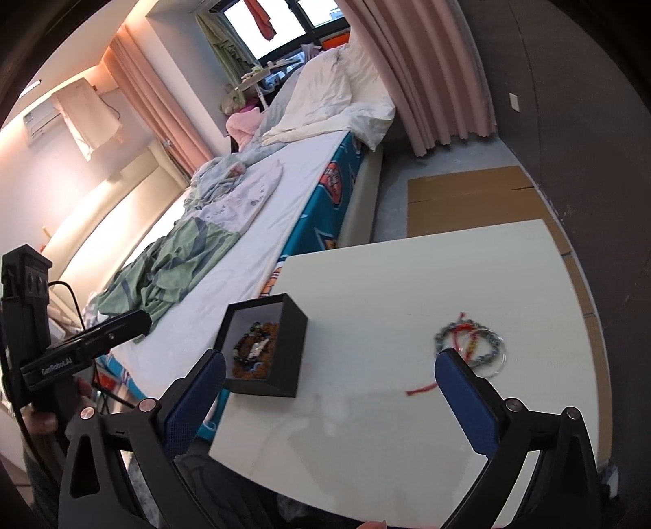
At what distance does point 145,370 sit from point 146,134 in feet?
8.235

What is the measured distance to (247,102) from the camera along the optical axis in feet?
5.514

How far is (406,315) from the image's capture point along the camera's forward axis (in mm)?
279

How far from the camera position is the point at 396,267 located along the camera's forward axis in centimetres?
33.2

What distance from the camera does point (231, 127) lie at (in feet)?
5.037

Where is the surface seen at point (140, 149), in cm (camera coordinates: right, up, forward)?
(-182.0, 125.9, 165.1)

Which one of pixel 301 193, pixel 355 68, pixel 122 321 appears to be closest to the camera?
pixel 122 321

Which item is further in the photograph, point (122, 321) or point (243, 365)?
point (243, 365)

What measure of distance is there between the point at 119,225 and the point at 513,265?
94.70 inches

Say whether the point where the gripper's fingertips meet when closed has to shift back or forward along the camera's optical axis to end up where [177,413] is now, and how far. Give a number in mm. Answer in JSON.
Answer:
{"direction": "back", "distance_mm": 68}

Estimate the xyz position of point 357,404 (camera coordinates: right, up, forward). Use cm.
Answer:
(2.9, -12.7, 23.5)

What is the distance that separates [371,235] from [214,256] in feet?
2.392

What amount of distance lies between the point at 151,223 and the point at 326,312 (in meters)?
2.252

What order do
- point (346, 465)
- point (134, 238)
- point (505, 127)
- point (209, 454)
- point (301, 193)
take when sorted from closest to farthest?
point (346, 465) < point (209, 454) < point (301, 193) < point (505, 127) < point (134, 238)

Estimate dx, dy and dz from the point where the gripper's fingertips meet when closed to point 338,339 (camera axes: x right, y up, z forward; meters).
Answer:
(0.010, -0.036, 0.170)

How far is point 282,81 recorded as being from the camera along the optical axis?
1.674 metres

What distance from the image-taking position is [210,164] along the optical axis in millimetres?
1218

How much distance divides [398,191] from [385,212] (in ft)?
0.588

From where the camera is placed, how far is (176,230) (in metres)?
0.744

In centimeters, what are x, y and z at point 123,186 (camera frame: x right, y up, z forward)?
(-181.8, 83.2, 153.9)

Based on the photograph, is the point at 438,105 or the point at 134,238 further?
the point at 134,238

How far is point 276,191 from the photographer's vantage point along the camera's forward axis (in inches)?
28.89

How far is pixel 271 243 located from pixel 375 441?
0.425m

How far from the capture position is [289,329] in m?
0.289

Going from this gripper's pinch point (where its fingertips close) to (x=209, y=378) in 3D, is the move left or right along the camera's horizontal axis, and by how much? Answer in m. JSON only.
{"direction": "left", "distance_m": 0.049}

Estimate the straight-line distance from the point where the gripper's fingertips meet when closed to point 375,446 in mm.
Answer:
144

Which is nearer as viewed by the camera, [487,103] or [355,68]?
[487,103]
